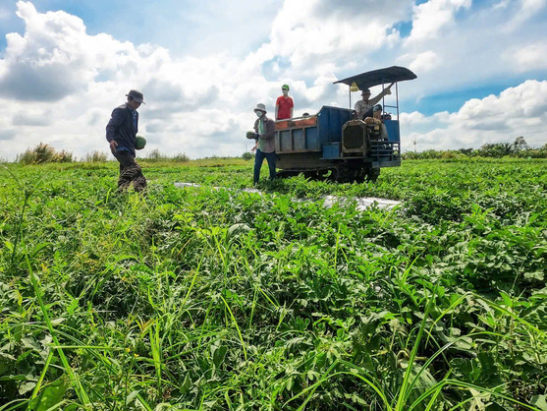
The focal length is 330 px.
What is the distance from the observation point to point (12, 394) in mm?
1564

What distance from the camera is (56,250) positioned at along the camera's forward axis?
2935 millimetres

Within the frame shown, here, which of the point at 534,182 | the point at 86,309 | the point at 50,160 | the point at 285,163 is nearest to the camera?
the point at 86,309

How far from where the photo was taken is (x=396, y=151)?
11310 mm

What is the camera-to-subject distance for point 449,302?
6.04 feet

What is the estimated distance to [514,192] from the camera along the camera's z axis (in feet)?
19.6

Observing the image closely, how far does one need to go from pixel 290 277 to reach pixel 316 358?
0.81 meters

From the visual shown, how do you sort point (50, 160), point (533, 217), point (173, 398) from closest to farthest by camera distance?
point (173, 398) → point (533, 217) → point (50, 160)

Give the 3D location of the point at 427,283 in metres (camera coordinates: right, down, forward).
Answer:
(0.87, 0.44, 1.89)

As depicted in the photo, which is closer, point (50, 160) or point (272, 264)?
point (272, 264)

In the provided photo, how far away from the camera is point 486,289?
7.09 feet

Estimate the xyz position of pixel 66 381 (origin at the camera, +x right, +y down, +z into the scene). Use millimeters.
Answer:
(-904, 769, 1437)

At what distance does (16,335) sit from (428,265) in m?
2.54

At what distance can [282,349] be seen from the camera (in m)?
1.73

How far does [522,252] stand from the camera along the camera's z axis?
2.30m

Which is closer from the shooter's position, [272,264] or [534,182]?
[272,264]

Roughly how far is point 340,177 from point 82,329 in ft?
31.1

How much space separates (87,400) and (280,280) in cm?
135

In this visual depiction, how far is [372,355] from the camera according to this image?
1624 mm

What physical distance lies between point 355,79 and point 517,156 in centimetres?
4039

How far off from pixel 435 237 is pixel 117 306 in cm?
264

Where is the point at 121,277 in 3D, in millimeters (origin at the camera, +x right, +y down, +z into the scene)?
(-1119, 530, 2428)

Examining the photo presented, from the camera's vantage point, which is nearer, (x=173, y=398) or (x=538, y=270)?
(x=173, y=398)
